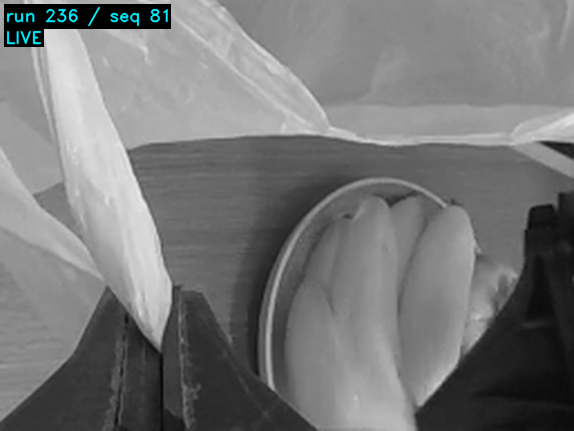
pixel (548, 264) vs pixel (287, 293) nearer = Pixel (548, 264)
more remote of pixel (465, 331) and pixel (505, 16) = Pixel (465, 331)
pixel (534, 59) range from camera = 33.3 cm
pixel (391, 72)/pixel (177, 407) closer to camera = Pixel (177, 407)
